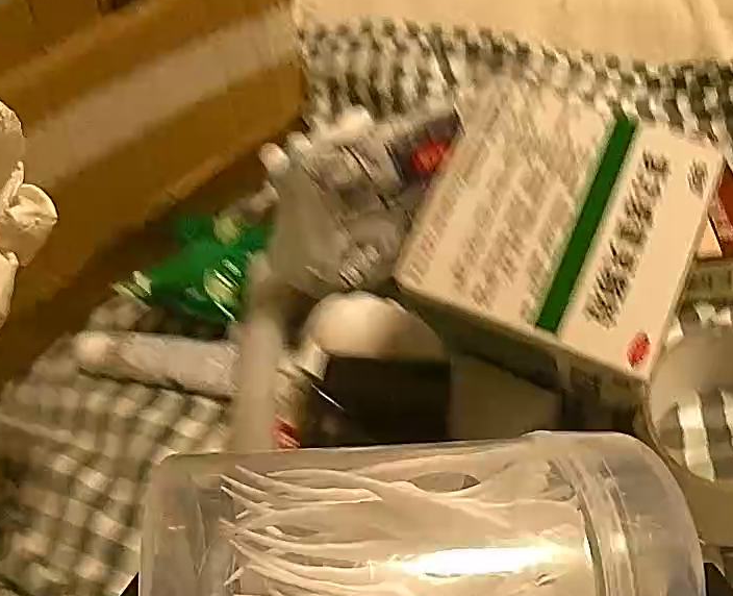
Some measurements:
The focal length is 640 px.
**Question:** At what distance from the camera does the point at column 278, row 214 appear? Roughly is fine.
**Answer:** 267mm

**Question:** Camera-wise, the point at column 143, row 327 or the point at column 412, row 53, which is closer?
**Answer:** the point at column 143, row 327

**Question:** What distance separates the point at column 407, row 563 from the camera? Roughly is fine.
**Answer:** 87mm

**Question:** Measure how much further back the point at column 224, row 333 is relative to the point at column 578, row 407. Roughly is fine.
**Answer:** 88mm

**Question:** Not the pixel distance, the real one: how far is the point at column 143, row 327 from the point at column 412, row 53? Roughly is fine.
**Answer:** 268mm

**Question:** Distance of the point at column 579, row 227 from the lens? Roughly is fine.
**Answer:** 172mm

